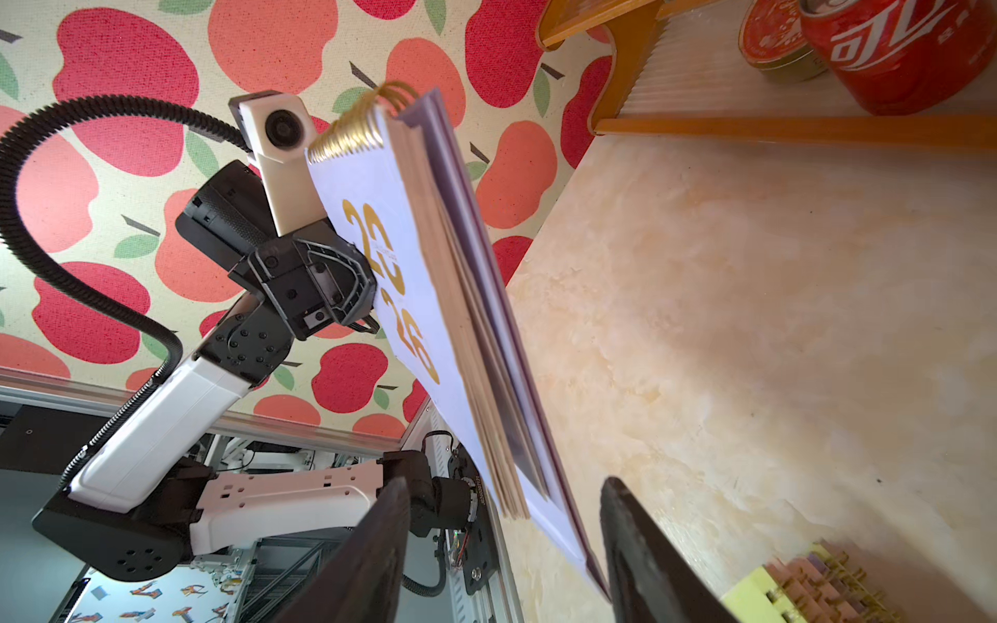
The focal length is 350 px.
### What forward advance puts the fingertips level with the red can? Round it.
19 centimeters

### Should the hand be moved left or right to match up with the red can?
right

